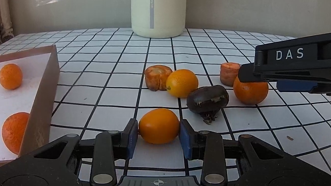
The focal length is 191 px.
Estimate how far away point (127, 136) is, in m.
0.107
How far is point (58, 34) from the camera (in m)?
0.479
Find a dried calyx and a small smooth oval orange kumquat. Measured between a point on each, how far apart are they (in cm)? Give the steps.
Dried calyx: pixel (207, 98), depth: about 17.3 cm
Small smooth oval orange kumquat: pixel (159, 126), depth: about 13.6 cm
Gap across the image: about 4.8 cm
Depth gap = 17.3 - 13.6 = 3.7 cm
Distance = sqrt(gap across the image^2 + depth gap^2) = sqrt(4.8^2 + 3.7^2) = 6.1 cm
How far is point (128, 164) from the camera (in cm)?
13.8
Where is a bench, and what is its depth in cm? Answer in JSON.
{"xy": [113, 65], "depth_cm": 29.7}
